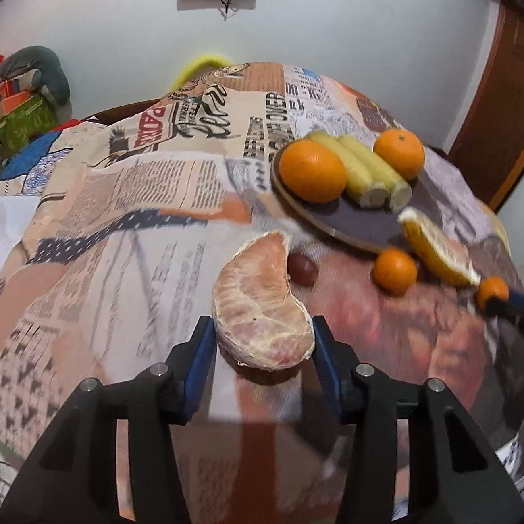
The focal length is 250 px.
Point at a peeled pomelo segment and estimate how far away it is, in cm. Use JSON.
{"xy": [259, 306], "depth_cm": 10.5}
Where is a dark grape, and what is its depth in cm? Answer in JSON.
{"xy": [302, 269], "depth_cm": 16.1}
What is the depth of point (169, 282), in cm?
14.9
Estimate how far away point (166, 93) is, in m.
1.128
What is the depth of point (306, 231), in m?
0.201
